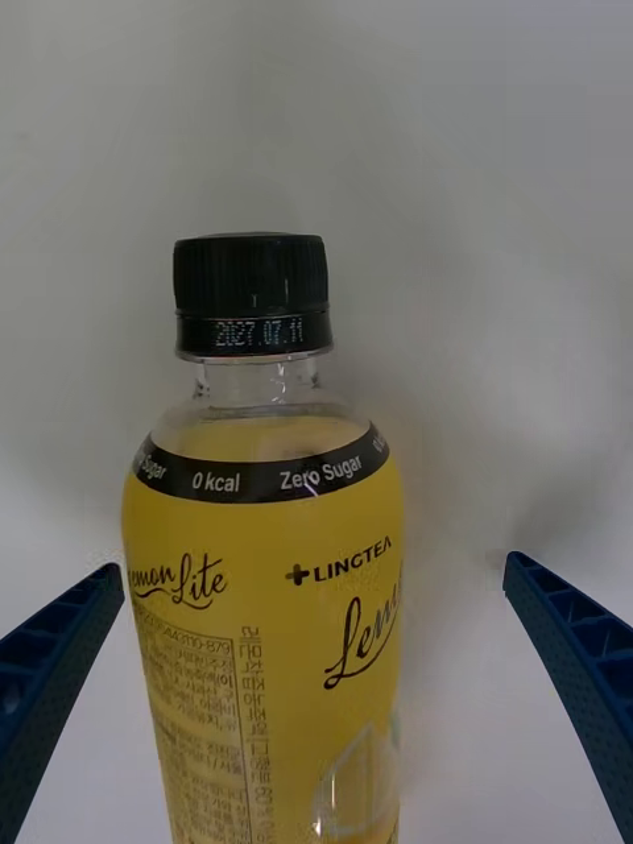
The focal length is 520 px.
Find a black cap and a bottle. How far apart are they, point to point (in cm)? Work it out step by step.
Black cap: at (220, 294), depth ≈ 9.3 cm
Bottle: at (264, 546), depth ≈ 8.9 cm
Gap across the image ≈ 4.5 cm
Depth gap = 9.3 − 8.9 = 0.4 cm
Straight-line distance = √(gap across the image² + depth gap²) = √(4.5² + 0.4²) = 4.5 cm
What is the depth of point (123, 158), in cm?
13.6
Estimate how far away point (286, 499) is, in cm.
9.0
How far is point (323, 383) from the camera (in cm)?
14.1
